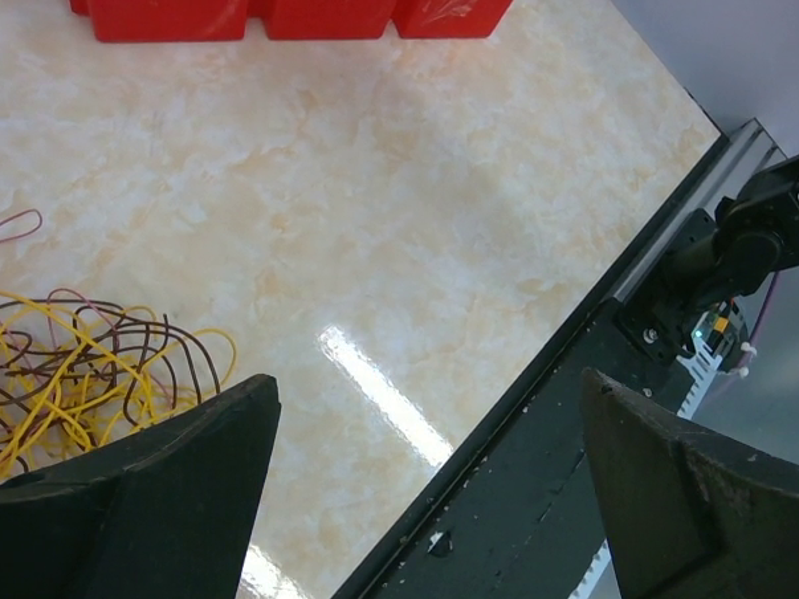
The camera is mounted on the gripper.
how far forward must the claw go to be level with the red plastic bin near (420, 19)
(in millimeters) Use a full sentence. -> Measured along the approach axis, the fingertips are short of the red plastic bin near (420, 19) by 408 mm.
